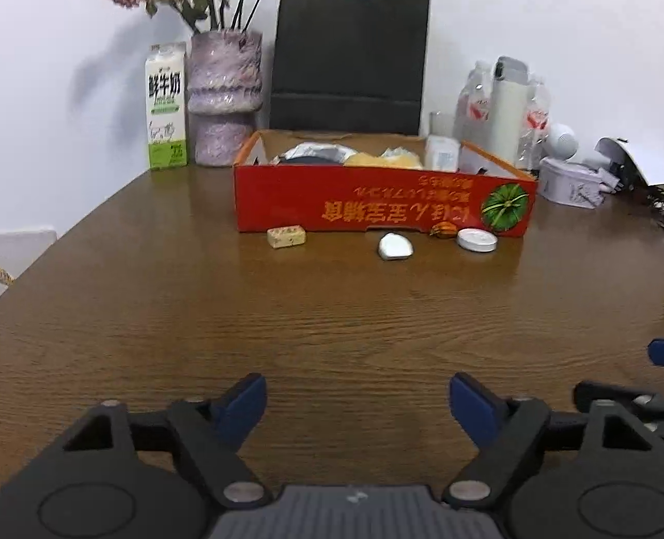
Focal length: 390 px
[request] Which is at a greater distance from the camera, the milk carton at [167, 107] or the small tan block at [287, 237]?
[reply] milk carton
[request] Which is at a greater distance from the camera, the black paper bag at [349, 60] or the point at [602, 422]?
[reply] black paper bag at [349, 60]
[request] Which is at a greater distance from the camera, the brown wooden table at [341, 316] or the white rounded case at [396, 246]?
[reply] white rounded case
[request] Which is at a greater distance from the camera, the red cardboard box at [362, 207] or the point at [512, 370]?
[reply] red cardboard box at [362, 207]
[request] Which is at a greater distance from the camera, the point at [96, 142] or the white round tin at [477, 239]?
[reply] point at [96, 142]
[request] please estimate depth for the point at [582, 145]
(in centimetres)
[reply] 72.5
